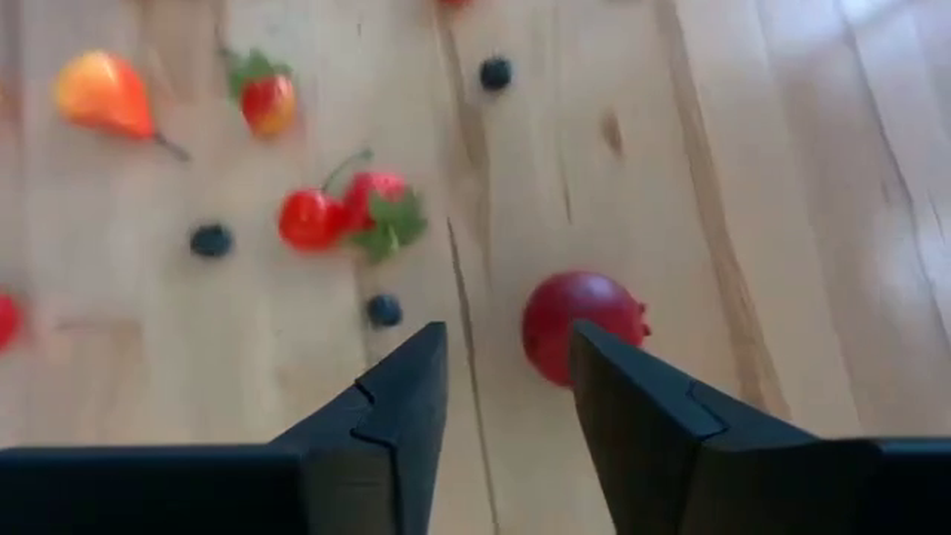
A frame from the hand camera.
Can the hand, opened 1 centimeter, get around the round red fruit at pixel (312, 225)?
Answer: Nope
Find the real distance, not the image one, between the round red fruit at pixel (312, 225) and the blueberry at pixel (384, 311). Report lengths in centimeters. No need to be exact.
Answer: 5 centimeters
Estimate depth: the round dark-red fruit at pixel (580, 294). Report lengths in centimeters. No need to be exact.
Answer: 18 centimeters
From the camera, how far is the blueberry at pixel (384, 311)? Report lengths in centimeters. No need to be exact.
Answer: 20 centimeters
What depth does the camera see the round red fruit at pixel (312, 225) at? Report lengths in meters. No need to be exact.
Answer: 0.19 meters
